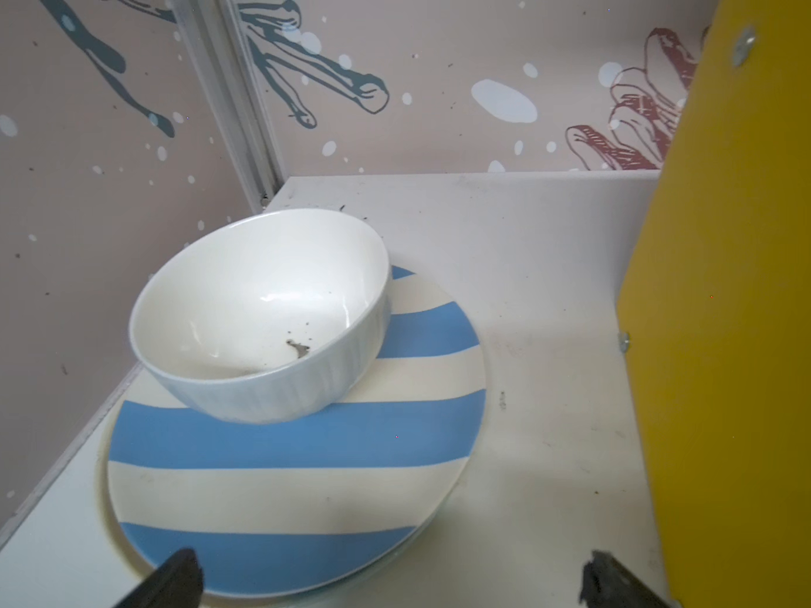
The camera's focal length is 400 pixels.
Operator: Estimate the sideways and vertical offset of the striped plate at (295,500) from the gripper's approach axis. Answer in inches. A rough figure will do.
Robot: 2 inches left; 2 inches down.
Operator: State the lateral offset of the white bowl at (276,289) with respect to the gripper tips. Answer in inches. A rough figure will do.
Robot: 3 inches left.
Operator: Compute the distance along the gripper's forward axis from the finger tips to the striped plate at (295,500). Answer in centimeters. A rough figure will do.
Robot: 7 centimeters.
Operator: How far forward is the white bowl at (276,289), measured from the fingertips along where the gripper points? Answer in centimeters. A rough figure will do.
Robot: 16 centimeters.
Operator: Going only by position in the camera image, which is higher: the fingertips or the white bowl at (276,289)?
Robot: The white bowl at (276,289).
